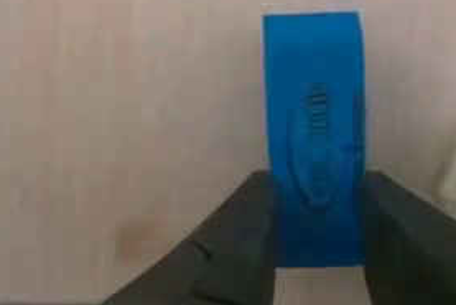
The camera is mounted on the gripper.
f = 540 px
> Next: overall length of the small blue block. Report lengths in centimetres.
Around 4.9 cm
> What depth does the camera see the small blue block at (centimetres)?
Around 10.4 cm
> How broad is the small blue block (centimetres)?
Around 1.8 cm
